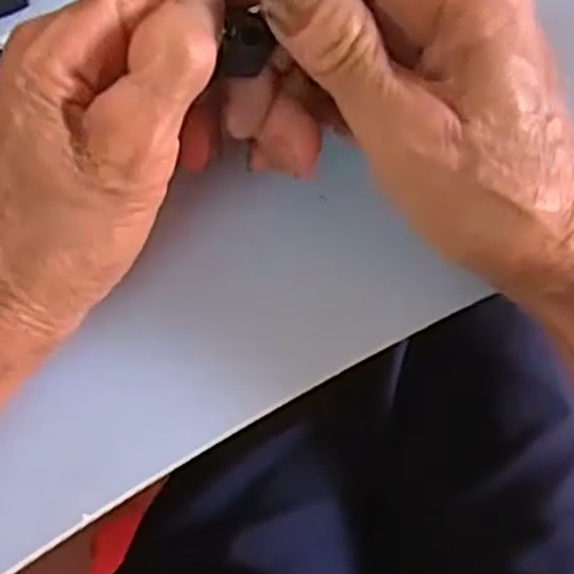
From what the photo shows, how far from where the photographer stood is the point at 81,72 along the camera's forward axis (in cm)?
22.4

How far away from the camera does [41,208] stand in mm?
215

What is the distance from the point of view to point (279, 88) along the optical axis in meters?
0.25

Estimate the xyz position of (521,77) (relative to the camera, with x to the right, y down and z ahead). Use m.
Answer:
(0.059, -0.053, 0.228)

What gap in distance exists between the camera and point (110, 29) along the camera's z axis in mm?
228

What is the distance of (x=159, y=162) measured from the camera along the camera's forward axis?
0.22 m

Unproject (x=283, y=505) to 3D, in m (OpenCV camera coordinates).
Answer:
(-0.002, 0.116, 0.423)

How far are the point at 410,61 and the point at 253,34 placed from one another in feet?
0.15

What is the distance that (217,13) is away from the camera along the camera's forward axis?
23.5 cm

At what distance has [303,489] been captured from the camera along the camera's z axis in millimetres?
430

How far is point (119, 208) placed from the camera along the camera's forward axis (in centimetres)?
21.9

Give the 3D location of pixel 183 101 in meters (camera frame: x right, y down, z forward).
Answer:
(-0.029, -0.049, 0.223)

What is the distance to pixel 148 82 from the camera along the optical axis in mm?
216

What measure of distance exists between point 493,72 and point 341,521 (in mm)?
269
